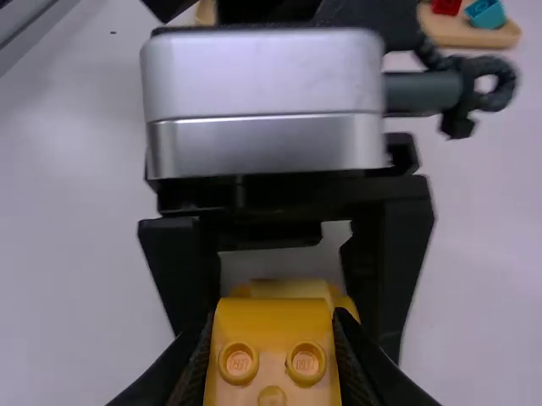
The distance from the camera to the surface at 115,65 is 32.2 cm.
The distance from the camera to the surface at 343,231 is 20.2 cm.
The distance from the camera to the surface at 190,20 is 38.1 cm.
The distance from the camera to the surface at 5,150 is 23.7 cm.
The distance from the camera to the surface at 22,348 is 15.1 cm.
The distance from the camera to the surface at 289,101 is 6.4 cm.
